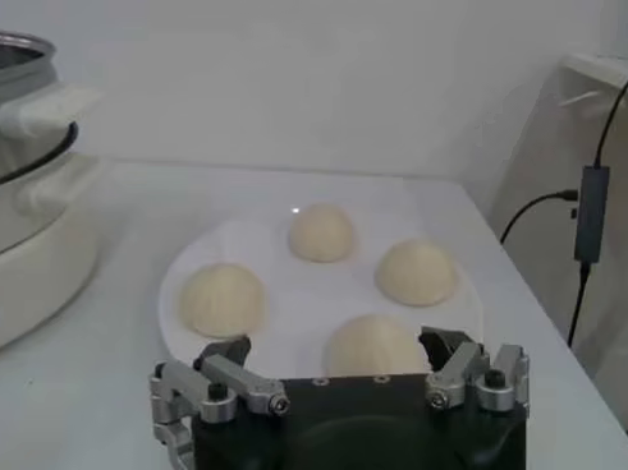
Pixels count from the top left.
At what distance from the camera does point 95,372 appear?
A. 110 mm B. 62 mm C. 344 mm D. 194 mm
C
Are the camera and point 212,19 separated by more than 400 mm?
A. No B. Yes
B
Which one is closer to the lens, point 134,436 or point 537,234, in this image?
A. point 537,234 B. point 134,436
B
how far point 375,152 from point 134,436
A. 887 mm B. 208 mm C. 547 mm D. 338 mm
C
